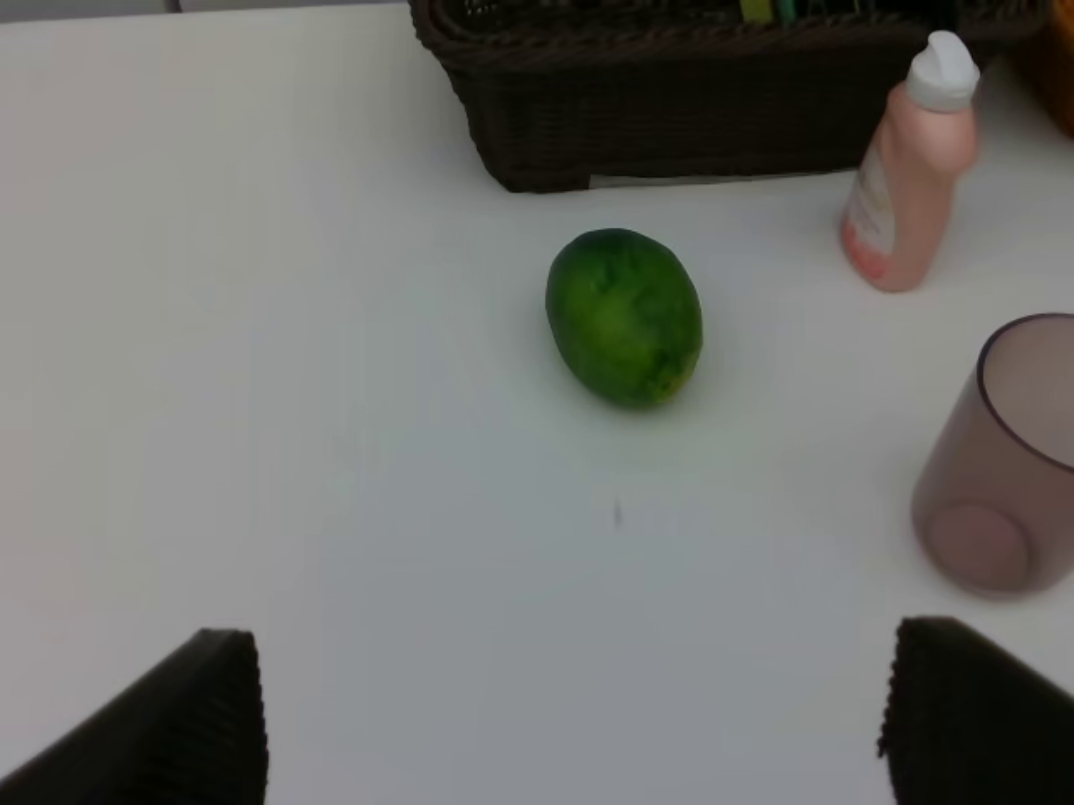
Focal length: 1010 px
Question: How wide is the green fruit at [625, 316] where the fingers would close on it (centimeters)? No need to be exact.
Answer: 6

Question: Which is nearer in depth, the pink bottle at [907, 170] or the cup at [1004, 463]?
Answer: cup

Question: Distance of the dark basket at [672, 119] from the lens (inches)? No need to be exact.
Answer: 19

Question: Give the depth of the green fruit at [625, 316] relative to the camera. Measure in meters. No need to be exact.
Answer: 0.42

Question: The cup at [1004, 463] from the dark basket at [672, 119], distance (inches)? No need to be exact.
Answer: 9

